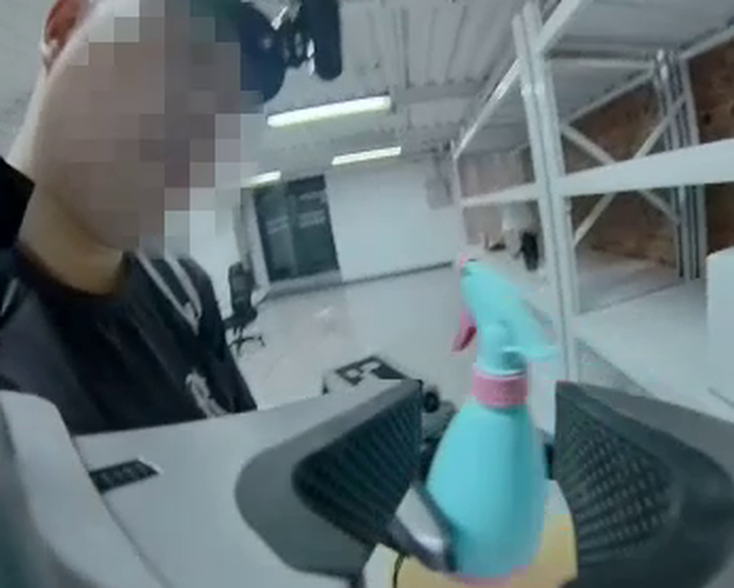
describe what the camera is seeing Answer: A turquoise and pink spray bottle sits between two dark textured gripper fingers, with a person in a dark top on the left and white shelving on the right of a bright room.
which is deeper pixel <275, 270> or pixel <342, 150> Answer: pixel <275, 270>
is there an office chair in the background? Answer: Yes, a dark one
Depth-wise, pixel <302, 277> or the spot at <490, 498>: which comes first? Answer: the spot at <490, 498>
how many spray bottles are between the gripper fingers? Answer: Just one
How far into the scene is pixel <287, 85>, counting from the camera? Answer in meters. Answer: 3.10 m
